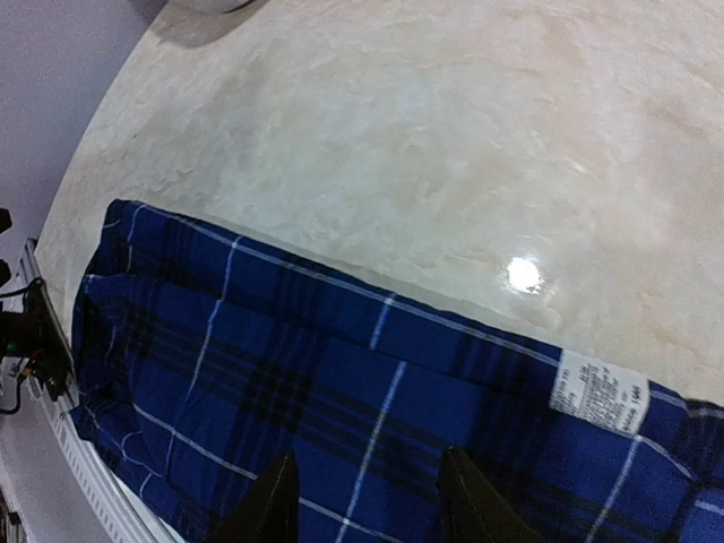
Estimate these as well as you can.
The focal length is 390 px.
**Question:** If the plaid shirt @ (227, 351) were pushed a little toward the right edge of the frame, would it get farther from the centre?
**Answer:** no

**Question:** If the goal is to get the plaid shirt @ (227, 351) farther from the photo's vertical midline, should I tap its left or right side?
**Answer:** right

